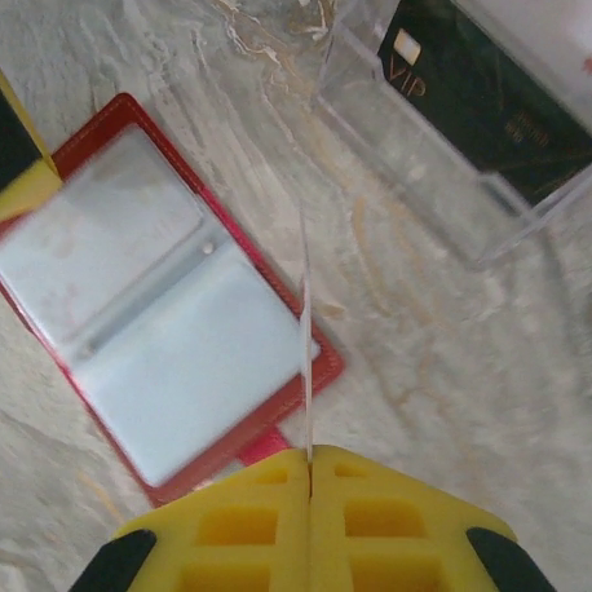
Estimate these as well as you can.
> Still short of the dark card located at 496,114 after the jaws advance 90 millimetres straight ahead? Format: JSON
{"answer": true}
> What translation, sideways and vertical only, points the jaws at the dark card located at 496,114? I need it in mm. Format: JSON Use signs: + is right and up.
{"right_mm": 68, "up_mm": 50}
